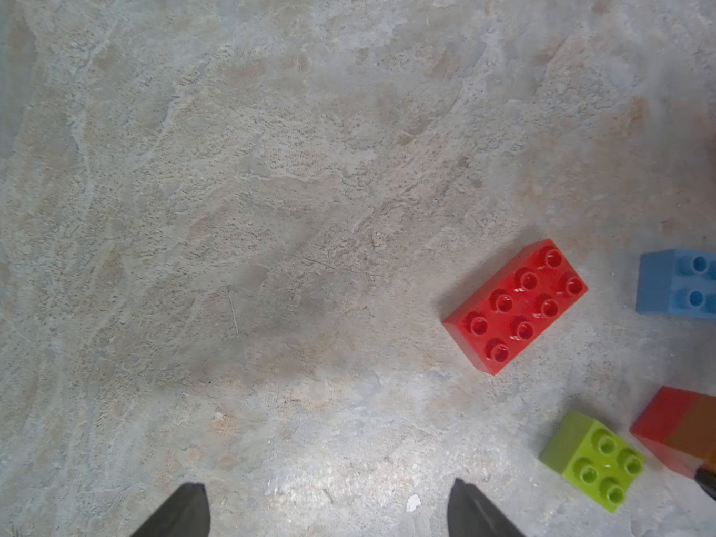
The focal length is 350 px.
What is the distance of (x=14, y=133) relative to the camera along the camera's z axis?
0.572 feet

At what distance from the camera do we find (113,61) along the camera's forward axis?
0.183 meters

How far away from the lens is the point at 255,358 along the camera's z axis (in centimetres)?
17.8

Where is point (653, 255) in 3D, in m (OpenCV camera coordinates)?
(0.155, -0.006, 0.201)

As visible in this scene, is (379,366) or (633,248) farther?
(633,248)

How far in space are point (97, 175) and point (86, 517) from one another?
0.541 feet

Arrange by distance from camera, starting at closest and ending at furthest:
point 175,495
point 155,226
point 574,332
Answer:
1. point 175,495
2. point 155,226
3. point 574,332

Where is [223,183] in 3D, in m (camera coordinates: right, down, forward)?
(-0.072, -0.041, 0.184)

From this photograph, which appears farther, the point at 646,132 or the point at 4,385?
the point at 646,132

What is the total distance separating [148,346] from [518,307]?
0.617 feet

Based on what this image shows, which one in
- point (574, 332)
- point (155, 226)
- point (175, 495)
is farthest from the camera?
point (574, 332)

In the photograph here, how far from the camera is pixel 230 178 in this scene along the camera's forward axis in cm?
18.5

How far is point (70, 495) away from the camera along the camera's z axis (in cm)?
16.1

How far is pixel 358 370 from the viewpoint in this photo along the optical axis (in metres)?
0.183

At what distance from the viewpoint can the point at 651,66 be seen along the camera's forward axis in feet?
0.706

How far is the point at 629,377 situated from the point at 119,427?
273mm

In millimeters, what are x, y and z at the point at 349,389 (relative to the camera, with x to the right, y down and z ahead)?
(-5, 60, 182)

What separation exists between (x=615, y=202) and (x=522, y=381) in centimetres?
10.5

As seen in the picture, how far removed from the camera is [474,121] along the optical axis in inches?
7.96

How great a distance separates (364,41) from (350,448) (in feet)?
0.667

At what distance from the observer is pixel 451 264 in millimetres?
194

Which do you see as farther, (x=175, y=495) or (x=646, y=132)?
(x=646, y=132)

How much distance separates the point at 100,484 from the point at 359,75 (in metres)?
0.241
